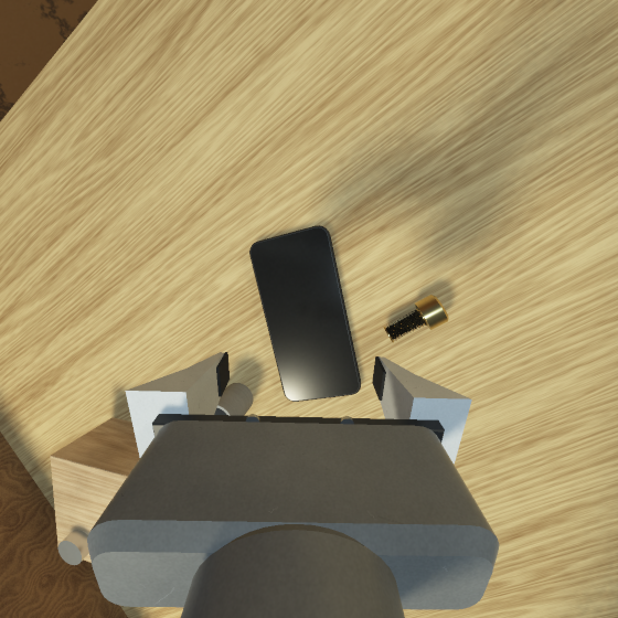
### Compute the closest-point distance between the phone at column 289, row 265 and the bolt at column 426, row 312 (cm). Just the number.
2.9

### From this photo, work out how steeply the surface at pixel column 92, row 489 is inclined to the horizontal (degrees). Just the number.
0

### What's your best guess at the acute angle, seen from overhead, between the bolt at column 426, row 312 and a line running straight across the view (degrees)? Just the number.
32

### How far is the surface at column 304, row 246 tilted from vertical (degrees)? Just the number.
90

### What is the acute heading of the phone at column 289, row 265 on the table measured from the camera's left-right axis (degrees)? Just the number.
77

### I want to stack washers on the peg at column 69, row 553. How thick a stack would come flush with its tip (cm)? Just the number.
1.0

